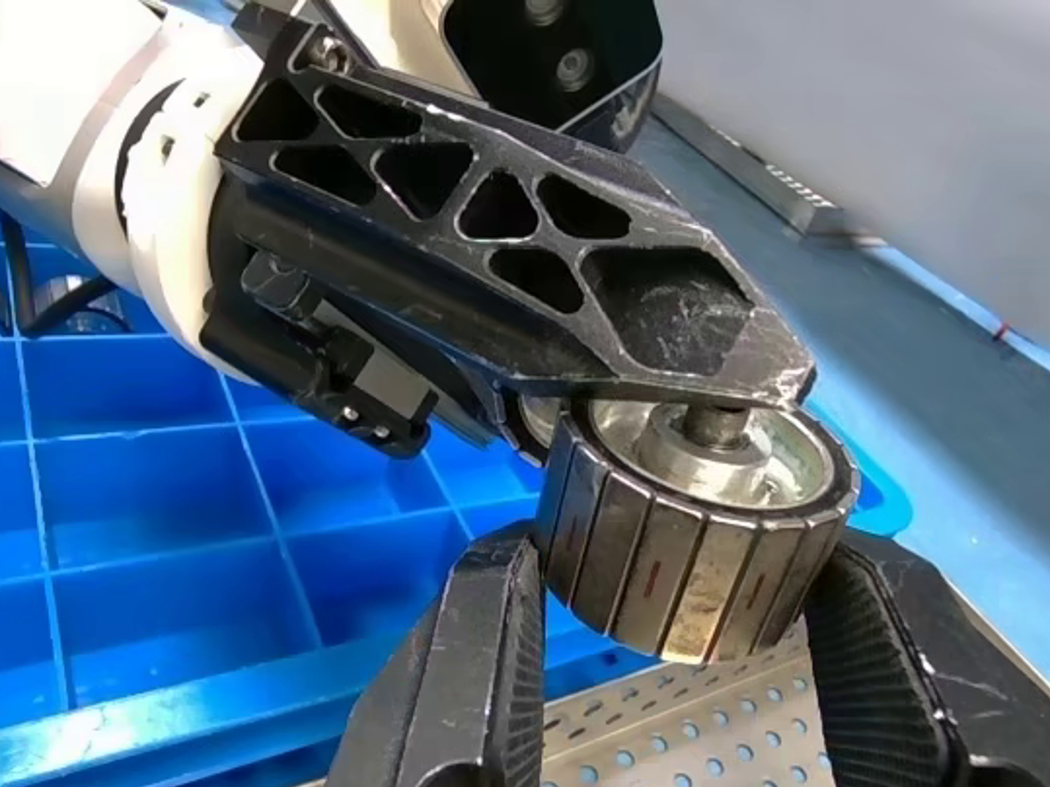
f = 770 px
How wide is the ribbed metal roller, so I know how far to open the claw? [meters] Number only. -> 0.03
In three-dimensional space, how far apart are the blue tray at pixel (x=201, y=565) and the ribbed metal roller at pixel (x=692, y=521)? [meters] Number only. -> 0.18
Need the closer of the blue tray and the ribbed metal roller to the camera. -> ribbed metal roller
